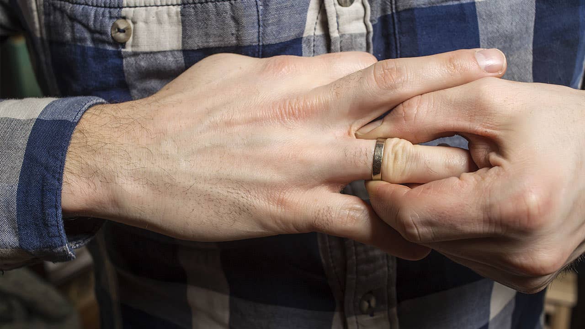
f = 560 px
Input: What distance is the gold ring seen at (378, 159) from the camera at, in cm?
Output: 27.4cm
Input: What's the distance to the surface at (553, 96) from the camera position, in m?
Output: 0.255m
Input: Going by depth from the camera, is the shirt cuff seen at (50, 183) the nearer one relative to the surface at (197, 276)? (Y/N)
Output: Y
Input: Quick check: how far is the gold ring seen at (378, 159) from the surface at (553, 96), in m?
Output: 0.085m
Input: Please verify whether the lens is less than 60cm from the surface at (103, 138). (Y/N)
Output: Y
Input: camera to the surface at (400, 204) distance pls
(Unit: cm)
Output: 26.2cm
